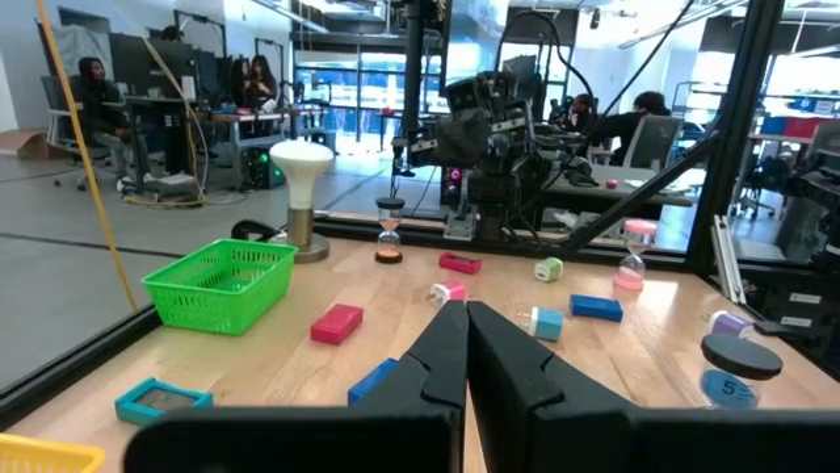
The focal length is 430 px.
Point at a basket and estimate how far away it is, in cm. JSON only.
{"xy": [219, 300], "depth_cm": 42.1}
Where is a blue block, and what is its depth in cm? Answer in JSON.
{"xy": [587, 306], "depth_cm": 53.8}
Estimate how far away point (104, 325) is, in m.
1.936
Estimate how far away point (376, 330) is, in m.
0.478
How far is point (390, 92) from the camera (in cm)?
433.9
